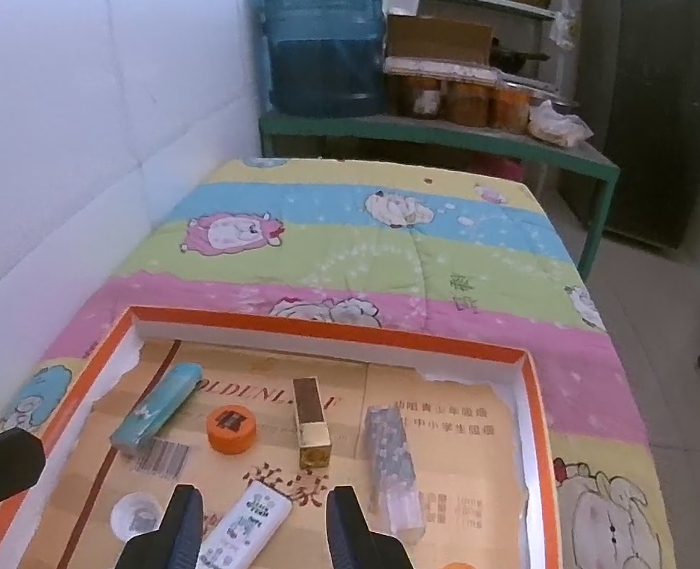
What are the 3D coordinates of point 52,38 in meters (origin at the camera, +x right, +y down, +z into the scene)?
(-0.247, -0.247, 0.298)

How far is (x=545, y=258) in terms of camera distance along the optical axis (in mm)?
487

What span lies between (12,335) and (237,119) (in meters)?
0.626

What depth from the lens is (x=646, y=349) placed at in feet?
3.995

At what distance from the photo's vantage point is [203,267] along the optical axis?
1.392ft

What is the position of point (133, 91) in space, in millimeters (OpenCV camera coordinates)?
(-236, -241, 449)

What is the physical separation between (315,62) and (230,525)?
94.3 cm

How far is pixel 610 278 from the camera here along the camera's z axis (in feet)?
5.087

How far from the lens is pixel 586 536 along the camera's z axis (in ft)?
0.700

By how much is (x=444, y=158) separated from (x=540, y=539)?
1.161 meters

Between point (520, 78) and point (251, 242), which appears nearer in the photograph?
point (251, 242)

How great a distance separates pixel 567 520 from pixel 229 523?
201 mm

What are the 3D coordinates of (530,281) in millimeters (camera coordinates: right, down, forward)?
(188, -11, 441)

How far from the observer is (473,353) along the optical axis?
30.2 centimetres

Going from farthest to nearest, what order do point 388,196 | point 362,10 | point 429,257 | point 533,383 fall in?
point 362,10 → point 388,196 → point 429,257 → point 533,383

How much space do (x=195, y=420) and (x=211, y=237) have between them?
10.53 inches

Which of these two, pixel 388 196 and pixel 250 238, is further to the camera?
pixel 388 196

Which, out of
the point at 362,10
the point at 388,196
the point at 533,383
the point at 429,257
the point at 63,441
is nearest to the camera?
the point at 63,441

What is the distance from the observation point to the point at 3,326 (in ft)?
0.907

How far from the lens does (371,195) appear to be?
1.917ft

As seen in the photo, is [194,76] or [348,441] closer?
[348,441]

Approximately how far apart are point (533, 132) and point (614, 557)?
93.5 centimetres

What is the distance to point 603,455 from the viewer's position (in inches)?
10.43
